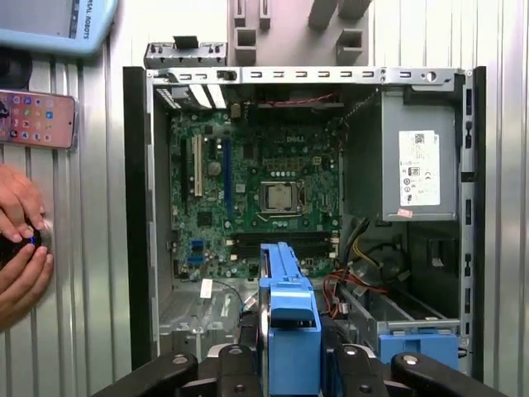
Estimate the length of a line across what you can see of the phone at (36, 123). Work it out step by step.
True size ≈ 7.5 cm
Endpoints: (35, 145), (39, 92)
Size in pixels = √((39 - 35)² + (145 - 92)²) = 53 px
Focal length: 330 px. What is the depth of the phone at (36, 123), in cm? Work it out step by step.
Depth = focal length × true size / size in pixels = 330 × 7.5 / 53 = 46.7 cm
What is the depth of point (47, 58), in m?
0.474
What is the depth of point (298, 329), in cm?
13.1
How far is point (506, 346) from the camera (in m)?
0.509
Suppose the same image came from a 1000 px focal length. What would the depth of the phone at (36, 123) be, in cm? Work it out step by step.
Depth = focal length × true size / size in pixels = 1000 × 7.5 / 53 = 141.5 cm
